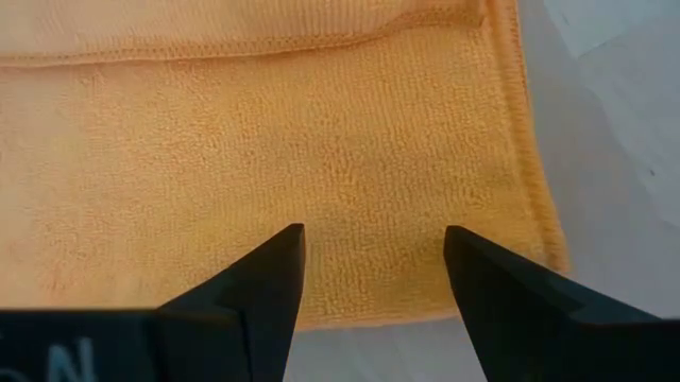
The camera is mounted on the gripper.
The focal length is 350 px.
Checking: how far is the surface at [556, 160] from my camera right now?
~11.8 cm
Could you estimate how far the surface at [81, 136] is from the camera?
~14.0 cm
What is the distance between the camera and the surface at [351, 107]?
~12.5 cm
